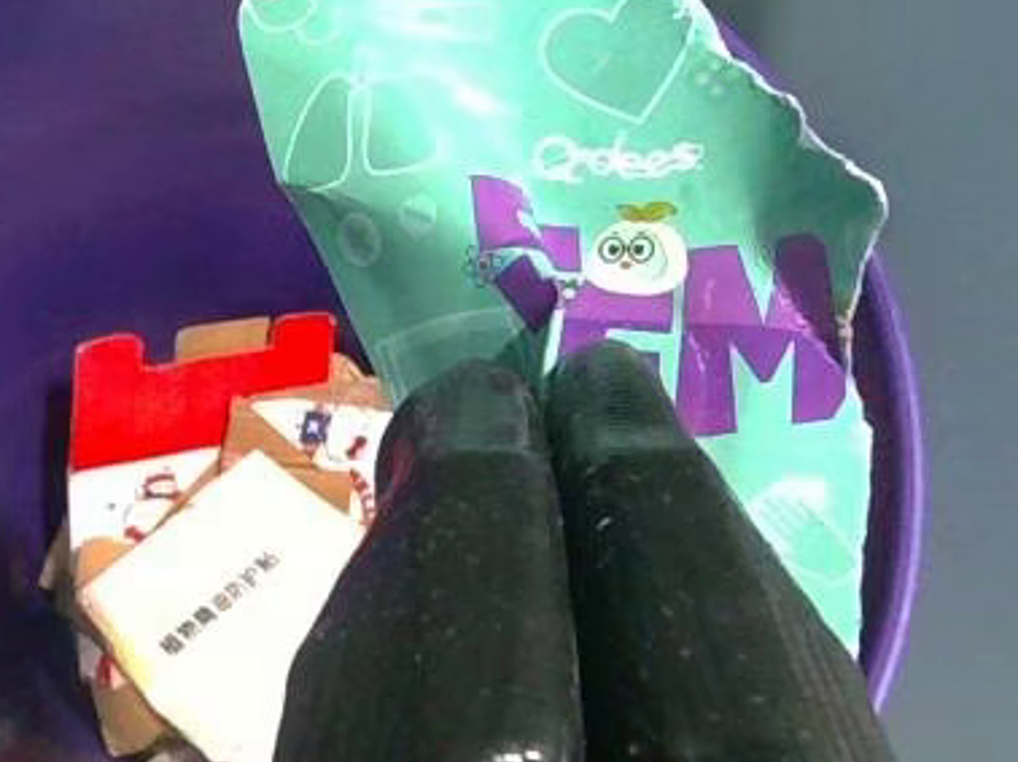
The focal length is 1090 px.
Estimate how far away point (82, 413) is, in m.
0.398
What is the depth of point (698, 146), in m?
0.134
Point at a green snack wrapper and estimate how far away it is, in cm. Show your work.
Pixel: (529, 157)
Edge pixels: (240, 23), (846, 357)
Size in the image = √((846 - 240)² + (357 - 23)²) = 692 px
Real size ≈ 8.2 cm
Distance = focal length · real size / size in the image = 1090 · 8.2 / 692 = 12.9 cm
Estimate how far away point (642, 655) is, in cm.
6.1
